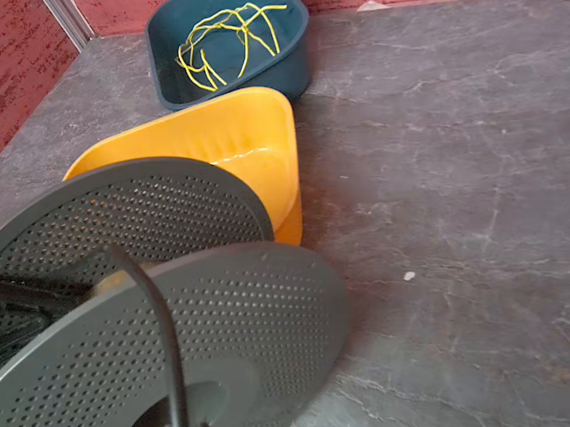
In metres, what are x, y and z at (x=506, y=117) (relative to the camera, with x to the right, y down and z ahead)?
(0.159, -0.067, 0.354)

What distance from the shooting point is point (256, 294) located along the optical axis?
169mm

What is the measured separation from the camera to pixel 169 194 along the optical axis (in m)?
0.18

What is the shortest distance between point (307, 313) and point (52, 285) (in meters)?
0.12

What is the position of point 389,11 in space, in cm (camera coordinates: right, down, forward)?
(10.2, -19.9, 46.5)

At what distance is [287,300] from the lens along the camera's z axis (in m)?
0.18

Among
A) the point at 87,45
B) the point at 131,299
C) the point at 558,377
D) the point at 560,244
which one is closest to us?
the point at 131,299

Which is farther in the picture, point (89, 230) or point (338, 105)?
point (338, 105)

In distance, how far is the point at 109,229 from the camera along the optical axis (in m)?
0.17

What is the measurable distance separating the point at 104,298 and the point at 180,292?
0.098 ft

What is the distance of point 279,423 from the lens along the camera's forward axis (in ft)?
0.79

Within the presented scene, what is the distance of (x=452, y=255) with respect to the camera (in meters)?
0.30

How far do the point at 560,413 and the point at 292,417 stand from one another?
0.13 meters

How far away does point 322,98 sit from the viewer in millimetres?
424

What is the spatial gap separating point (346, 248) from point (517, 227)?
10.4 centimetres

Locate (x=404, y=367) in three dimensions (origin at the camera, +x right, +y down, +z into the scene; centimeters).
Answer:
(7.0, 9.0, 27.1)

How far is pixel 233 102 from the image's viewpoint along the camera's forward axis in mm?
365

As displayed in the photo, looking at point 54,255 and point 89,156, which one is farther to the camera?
point 89,156

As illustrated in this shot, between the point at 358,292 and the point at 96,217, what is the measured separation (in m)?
0.20

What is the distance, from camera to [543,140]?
1.101 ft

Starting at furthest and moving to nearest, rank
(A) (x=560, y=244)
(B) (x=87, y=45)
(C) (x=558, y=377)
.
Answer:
1. (B) (x=87, y=45)
2. (A) (x=560, y=244)
3. (C) (x=558, y=377)

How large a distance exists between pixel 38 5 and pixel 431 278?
0.78 metres

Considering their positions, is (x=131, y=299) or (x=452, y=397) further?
(x=452, y=397)
